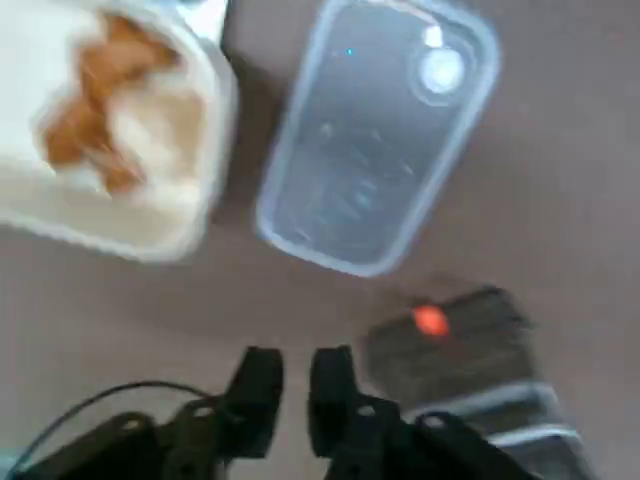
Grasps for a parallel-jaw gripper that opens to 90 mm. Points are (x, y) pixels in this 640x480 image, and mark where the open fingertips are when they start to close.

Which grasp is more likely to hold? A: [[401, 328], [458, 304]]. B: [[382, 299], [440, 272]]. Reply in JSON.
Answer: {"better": "A", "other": "misses"}

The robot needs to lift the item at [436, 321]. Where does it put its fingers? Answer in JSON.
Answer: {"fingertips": [[412, 287], [445, 336]]}

